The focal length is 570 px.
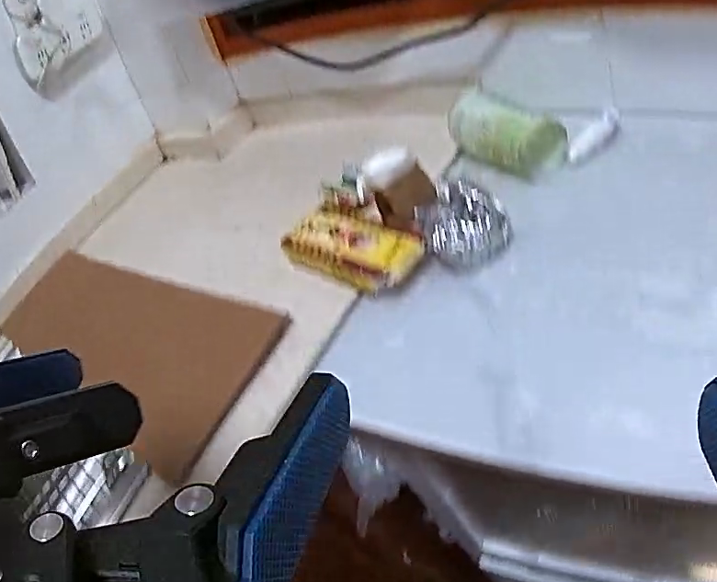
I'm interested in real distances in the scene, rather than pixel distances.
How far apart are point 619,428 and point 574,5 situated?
18.14 inches

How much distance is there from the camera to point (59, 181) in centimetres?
92.4

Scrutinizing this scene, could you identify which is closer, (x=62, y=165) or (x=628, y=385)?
(x=628, y=385)

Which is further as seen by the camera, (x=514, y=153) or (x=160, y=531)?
(x=514, y=153)

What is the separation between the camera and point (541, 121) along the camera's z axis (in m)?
0.547

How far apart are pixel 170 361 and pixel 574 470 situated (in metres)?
0.399

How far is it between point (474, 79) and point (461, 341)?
392 mm

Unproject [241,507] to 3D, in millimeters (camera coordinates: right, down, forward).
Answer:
(-19, 32, 81)

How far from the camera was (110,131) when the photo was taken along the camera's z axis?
0.981 metres

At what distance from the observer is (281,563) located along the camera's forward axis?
84 mm

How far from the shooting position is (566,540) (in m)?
0.627

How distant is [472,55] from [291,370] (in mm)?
444

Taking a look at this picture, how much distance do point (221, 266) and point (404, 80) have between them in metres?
0.350

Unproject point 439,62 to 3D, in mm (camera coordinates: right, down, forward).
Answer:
(96, -295, 692)

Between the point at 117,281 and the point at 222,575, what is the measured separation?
72.5 cm

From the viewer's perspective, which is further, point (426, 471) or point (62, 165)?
point (62, 165)

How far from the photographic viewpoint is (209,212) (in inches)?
30.63

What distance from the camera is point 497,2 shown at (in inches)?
23.11

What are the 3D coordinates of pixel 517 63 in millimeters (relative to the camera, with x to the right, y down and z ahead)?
(185, -278, 635)

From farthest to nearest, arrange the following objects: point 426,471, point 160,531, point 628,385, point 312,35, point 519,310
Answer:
point 312,35 → point 426,471 → point 519,310 → point 628,385 → point 160,531

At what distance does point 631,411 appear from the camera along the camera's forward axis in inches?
13.80

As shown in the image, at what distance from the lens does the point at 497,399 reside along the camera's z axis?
0.403 metres

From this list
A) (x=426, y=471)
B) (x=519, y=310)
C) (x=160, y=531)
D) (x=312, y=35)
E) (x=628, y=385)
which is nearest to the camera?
(x=160, y=531)
